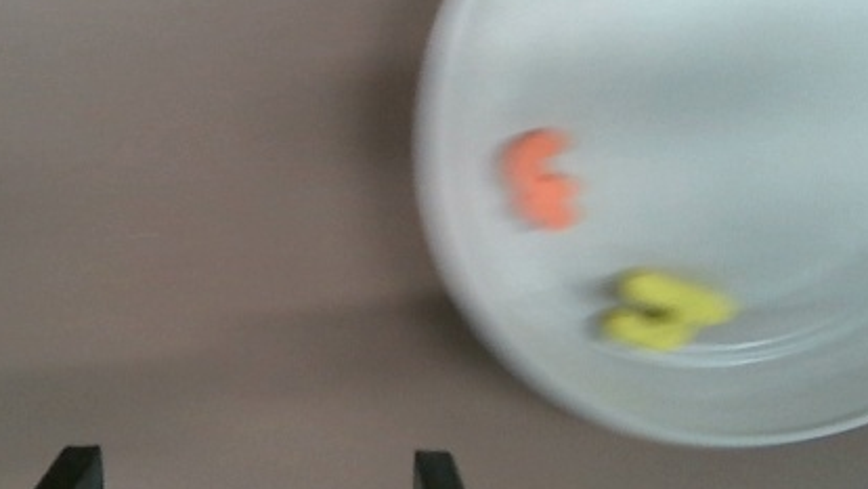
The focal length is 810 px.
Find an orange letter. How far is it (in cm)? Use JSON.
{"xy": [541, 177], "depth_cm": 24.7}
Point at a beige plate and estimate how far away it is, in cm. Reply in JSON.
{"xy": [772, 26], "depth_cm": 23.7}
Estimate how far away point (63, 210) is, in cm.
26.4
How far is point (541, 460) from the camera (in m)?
0.28
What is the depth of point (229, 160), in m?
0.26
